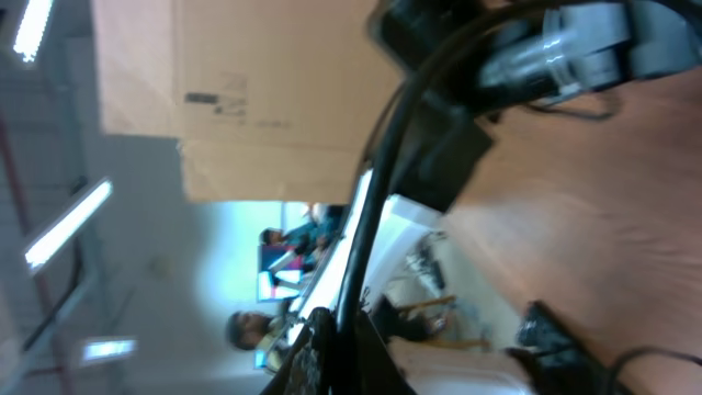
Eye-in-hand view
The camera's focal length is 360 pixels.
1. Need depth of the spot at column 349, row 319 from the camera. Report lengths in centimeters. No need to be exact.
That's 8 cm.
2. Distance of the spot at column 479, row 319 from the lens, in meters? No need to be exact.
About 2.18 m.
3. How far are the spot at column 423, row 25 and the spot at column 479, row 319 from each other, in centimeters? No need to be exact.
They're about 227 cm apart.
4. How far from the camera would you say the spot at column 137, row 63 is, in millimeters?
It's about 742 mm away.
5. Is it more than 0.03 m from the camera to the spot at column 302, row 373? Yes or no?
Yes
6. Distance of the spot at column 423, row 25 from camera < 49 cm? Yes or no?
Yes
